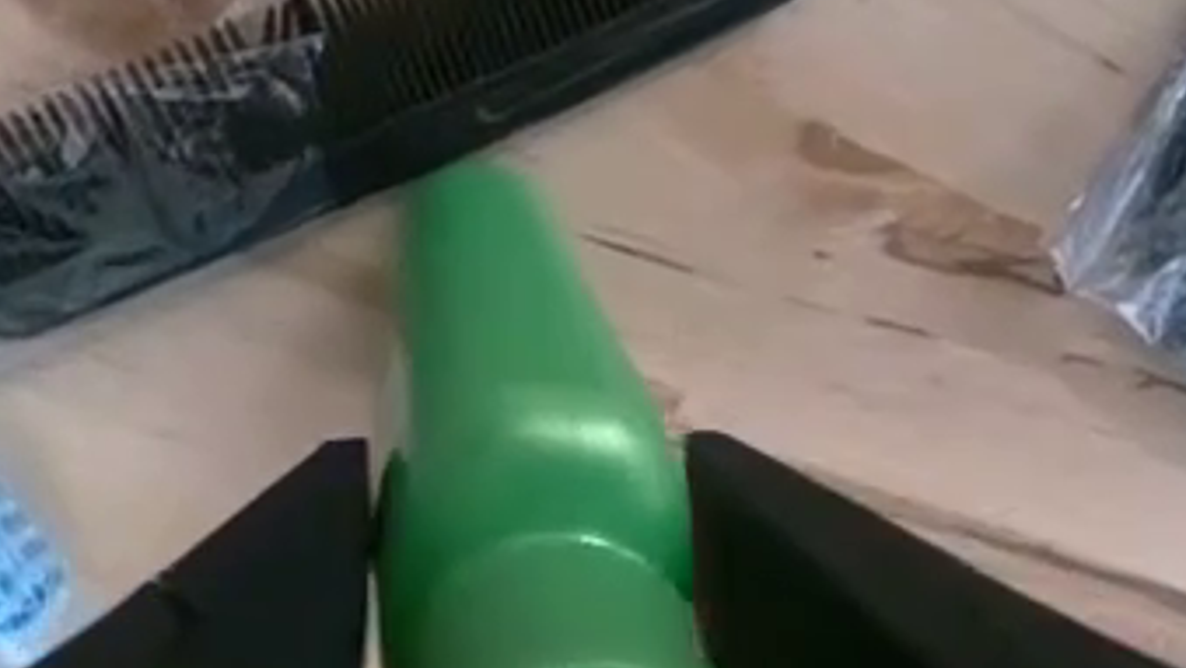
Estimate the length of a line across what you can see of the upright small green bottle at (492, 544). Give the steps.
Physical span ≈ 2.5 cm
Edges: (374, 566), (687, 508)
Span in pixels = √((687 − 374)² + (566 − 508)²) = 318 px
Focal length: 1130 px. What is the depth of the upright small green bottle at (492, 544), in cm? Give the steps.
Depth = focal length × physical span ÷ span in pixels = 1130 × 2.5 ÷ 318 = 8.9 cm
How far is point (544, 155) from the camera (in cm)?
16.0
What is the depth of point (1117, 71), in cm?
16.2
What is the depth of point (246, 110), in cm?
15.0
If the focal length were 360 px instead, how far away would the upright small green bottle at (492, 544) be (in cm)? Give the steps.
Depth = focal length × physical span ÷ span in pixels = 360 × 2.5 ÷ 318 = 2.8 cm
